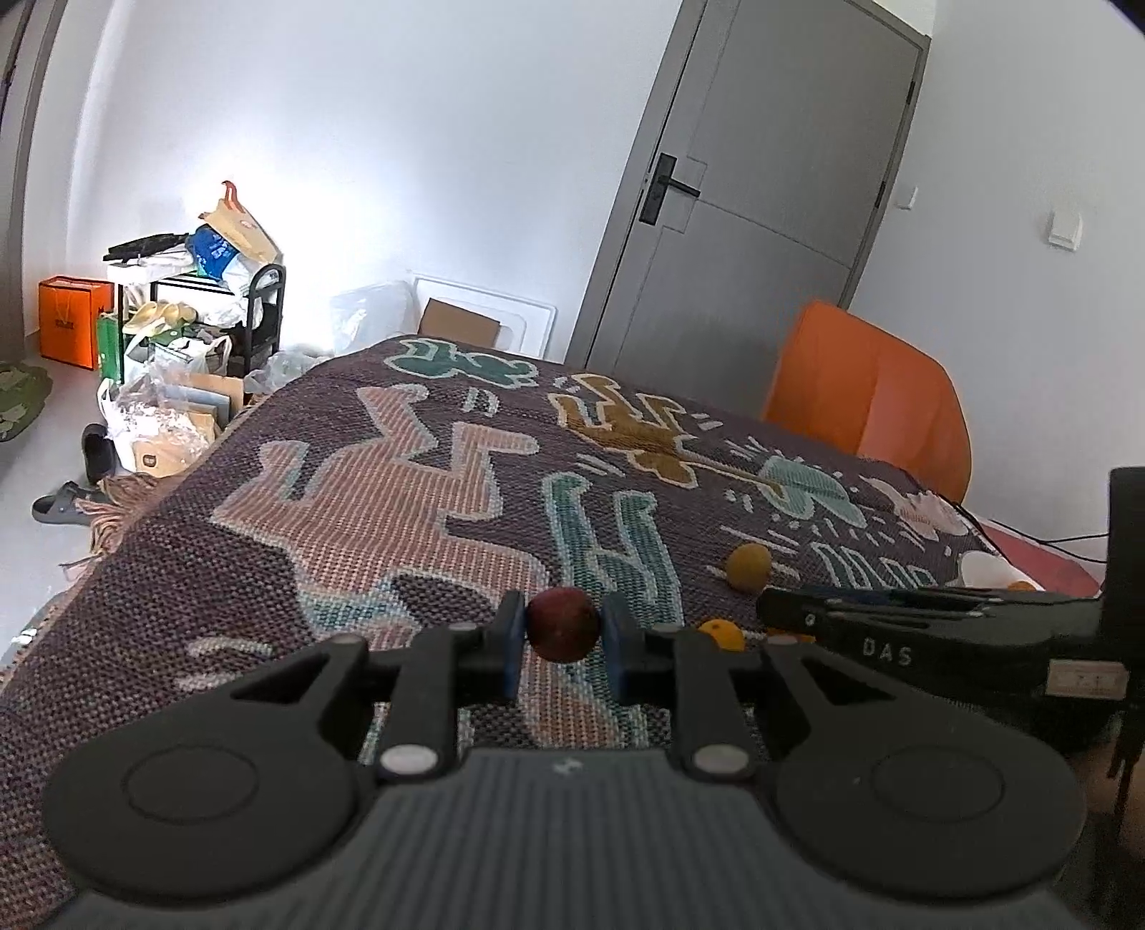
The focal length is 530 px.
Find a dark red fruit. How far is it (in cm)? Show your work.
Position in the image: (562, 624)
Edge pixels: (563, 586), (563, 663)
Size in pixels = 663 − 586 = 77 px
Physical size ≈ 2.0 cm
Distance from the camera = focal length × physical size ÷ size in pixels = 530 × 2.0 ÷ 77 = 13.8 cm
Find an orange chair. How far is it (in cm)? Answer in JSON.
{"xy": [869, 398], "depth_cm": 81.2}
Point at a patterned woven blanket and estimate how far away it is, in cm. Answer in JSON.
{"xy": [401, 501], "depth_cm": 25.8}
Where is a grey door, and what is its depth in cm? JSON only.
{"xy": [758, 208], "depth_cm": 147.9}
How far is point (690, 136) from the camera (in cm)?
136.5
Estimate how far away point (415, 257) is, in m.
1.55
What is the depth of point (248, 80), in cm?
116.9
